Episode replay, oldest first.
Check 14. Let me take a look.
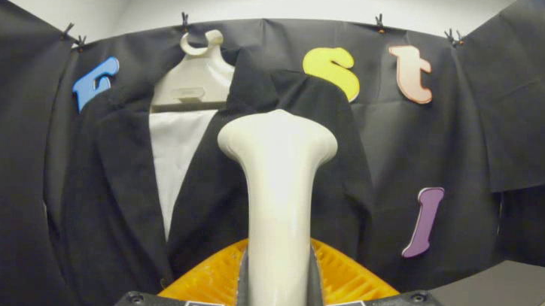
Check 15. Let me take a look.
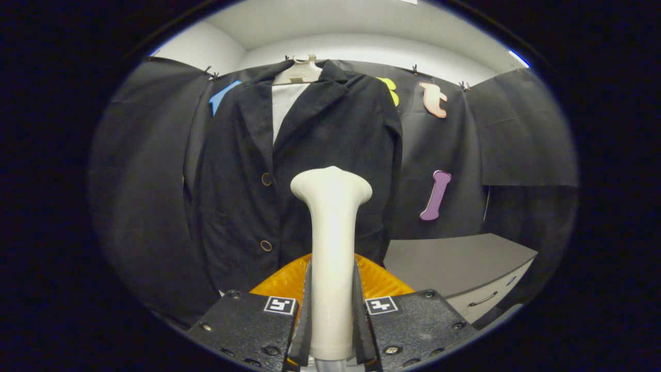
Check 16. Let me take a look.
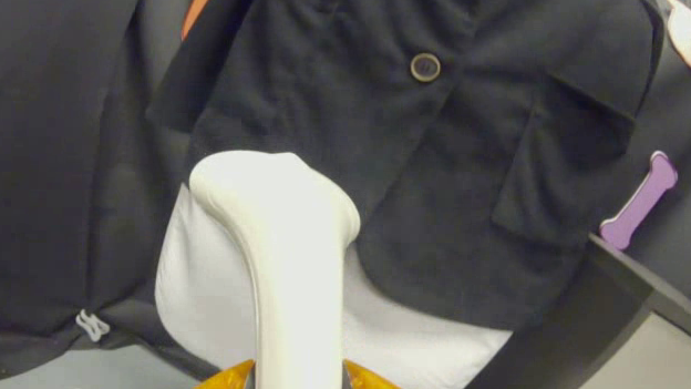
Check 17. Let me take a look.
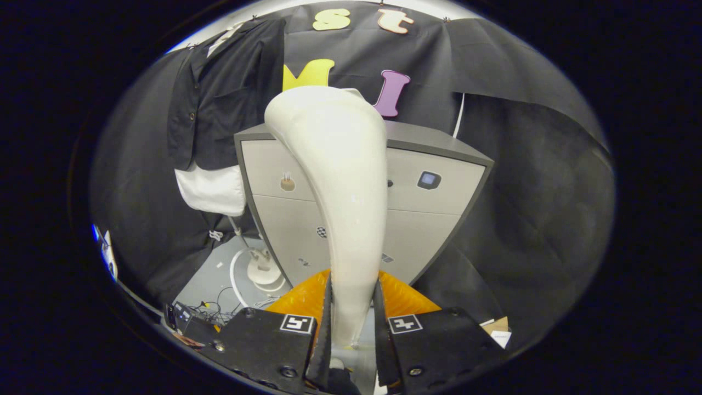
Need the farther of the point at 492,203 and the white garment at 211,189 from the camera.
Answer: the point at 492,203
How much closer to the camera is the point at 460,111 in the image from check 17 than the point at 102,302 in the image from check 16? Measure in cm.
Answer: 32.6 cm
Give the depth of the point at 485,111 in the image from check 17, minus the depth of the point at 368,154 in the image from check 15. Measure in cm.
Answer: 25.5 cm
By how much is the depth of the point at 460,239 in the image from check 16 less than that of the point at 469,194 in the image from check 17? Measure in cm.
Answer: 8.0 cm
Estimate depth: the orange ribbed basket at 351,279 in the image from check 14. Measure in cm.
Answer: 9.2 cm
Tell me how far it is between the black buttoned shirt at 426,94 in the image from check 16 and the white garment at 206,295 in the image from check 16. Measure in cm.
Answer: 25.2 cm
